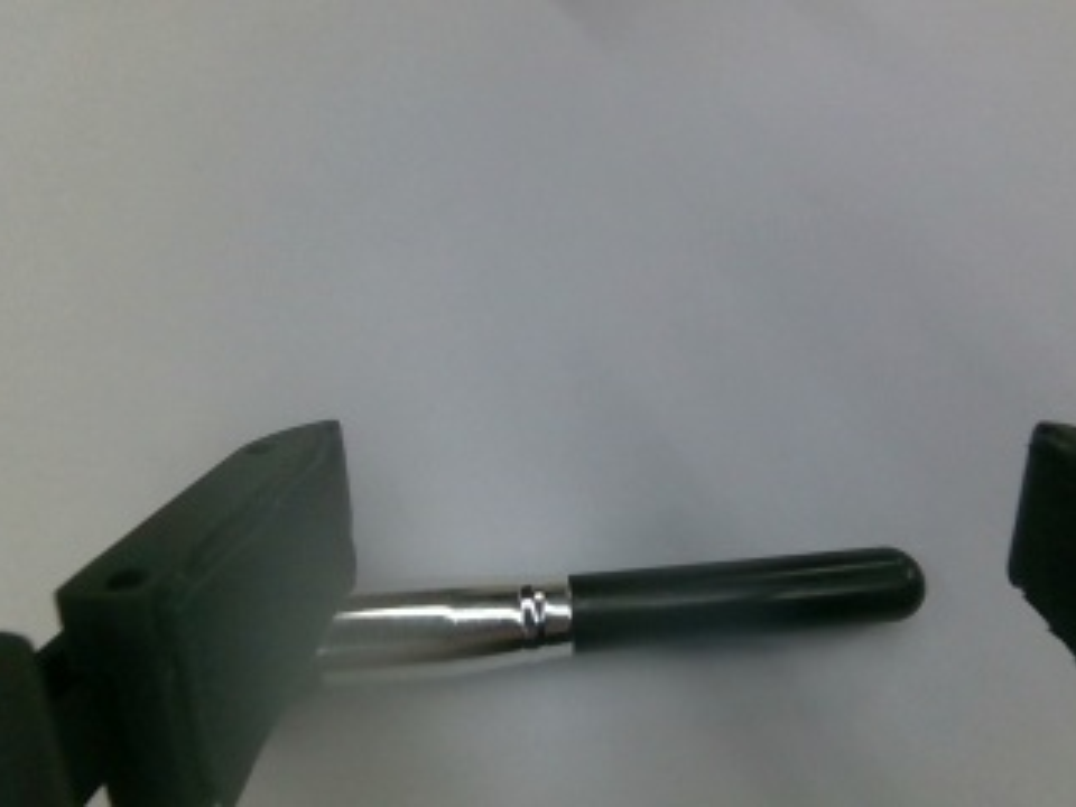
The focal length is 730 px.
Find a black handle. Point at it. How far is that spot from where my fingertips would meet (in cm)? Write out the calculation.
Where the fingertips would meet: at (671, 458), depth ≈ 11.2 cm
Black handle: at (637, 606), depth ≈ 15.3 cm
Ahead = object depth − fingertip depth = 15.3 − 11.2 = 4.1 cm
Right of the fingertips ≈ -0.4 cm
Down from the fingertips ≈ 3.4 cm
Total distance = √(ahead² + right² + down²) = √(4.1² + (-0.4)² + 3.4²) = 5.3 cm
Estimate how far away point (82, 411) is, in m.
0.180
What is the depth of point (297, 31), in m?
0.231
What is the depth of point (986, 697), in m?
0.163
